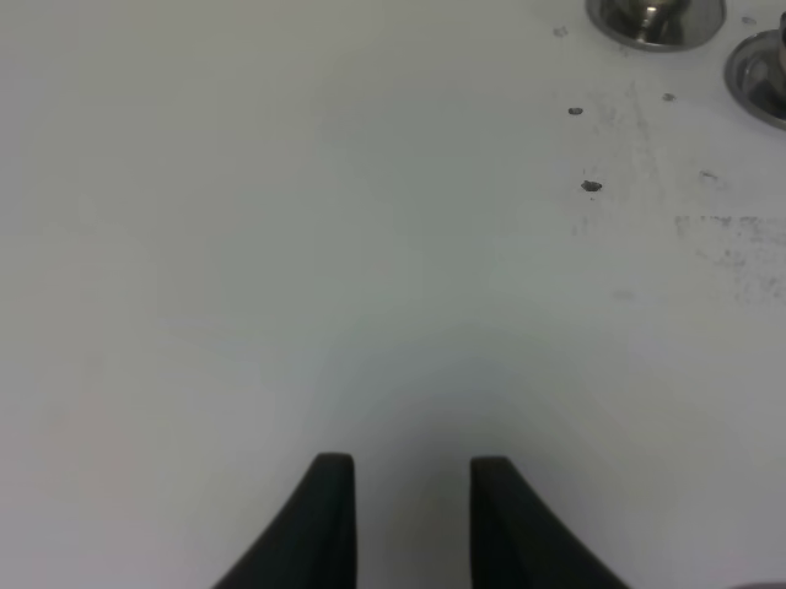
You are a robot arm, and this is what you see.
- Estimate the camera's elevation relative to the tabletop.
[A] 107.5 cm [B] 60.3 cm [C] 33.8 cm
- C
